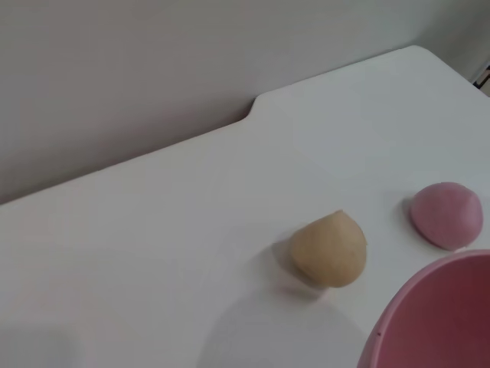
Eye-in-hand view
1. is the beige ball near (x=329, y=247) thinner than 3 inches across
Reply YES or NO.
YES
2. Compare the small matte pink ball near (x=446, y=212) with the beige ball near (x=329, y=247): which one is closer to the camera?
the beige ball
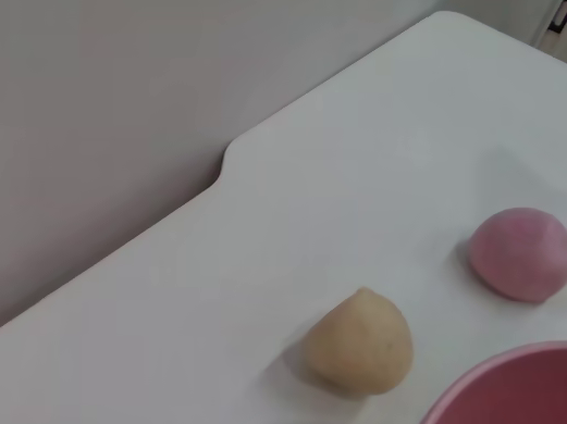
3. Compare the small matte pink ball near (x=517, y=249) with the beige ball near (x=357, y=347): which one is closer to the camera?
the beige ball
